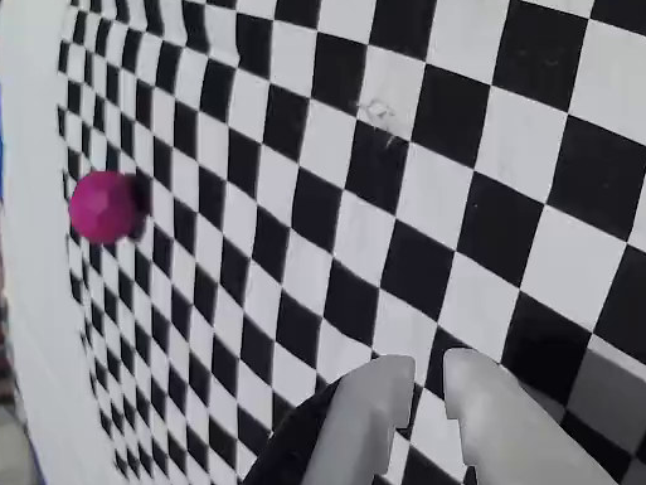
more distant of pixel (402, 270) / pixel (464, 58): pixel (402, 270)
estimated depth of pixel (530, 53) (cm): 13.4
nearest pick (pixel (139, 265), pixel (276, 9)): pixel (276, 9)
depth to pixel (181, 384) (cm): 29.8
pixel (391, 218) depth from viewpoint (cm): 17.6
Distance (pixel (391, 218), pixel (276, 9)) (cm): 7.4
